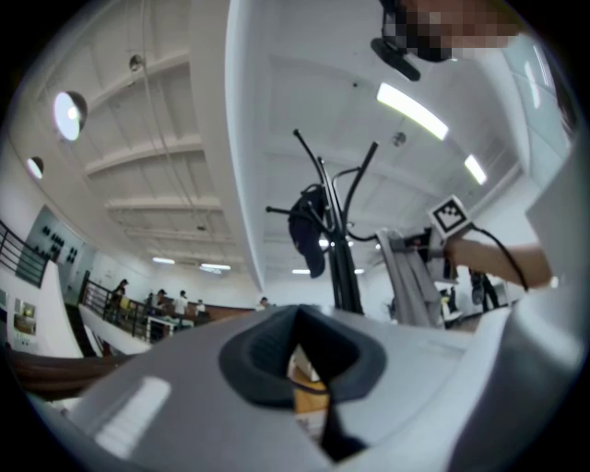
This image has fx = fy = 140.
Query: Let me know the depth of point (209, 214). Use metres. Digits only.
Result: 3.42
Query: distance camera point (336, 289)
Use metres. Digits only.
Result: 0.28
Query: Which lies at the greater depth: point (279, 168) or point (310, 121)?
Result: point (279, 168)
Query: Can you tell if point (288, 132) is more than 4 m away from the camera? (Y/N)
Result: N
